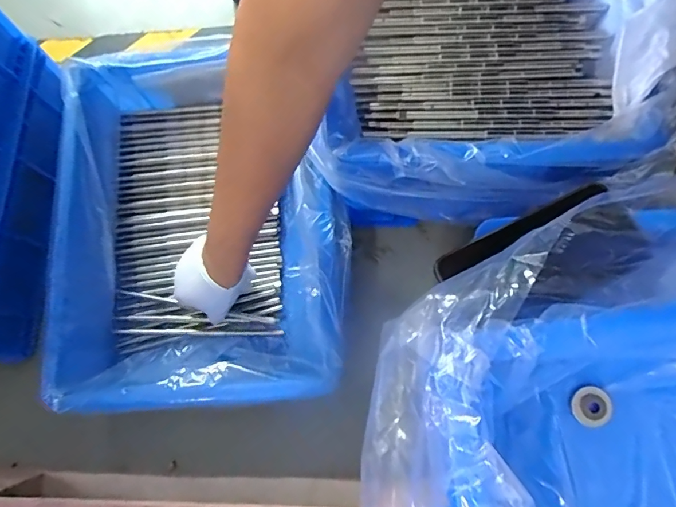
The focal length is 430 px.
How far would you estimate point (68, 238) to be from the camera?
1.600ft

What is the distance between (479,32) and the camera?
421mm

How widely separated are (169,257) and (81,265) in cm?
10.5

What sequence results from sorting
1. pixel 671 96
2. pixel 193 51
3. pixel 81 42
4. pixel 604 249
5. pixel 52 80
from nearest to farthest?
pixel 604 249, pixel 671 96, pixel 193 51, pixel 52 80, pixel 81 42

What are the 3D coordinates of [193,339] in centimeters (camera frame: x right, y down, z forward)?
(-18.2, 10.8, 54.8)

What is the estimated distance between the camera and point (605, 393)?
322mm

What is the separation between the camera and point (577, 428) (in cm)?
32.0

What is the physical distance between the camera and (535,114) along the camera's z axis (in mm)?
409

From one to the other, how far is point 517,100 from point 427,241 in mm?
224

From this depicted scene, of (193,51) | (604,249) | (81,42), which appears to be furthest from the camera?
(81,42)

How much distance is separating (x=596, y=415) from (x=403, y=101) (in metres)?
0.305

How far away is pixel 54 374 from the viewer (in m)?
0.453

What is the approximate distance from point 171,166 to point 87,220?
0.132 meters

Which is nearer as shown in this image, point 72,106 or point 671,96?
point 671,96

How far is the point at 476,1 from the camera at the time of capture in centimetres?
42.6

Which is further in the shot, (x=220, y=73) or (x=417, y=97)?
(x=220, y=73)

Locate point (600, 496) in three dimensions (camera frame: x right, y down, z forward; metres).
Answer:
(0.188, 0.174, 0.311)

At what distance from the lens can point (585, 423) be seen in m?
0.317

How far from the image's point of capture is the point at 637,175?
40.2 centimetres

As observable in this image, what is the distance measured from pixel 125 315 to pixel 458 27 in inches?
20.32

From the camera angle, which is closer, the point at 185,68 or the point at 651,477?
the point at 651,477

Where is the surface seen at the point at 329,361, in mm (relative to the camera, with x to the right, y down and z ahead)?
(-9, 111, 445)

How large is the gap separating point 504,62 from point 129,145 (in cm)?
48.0
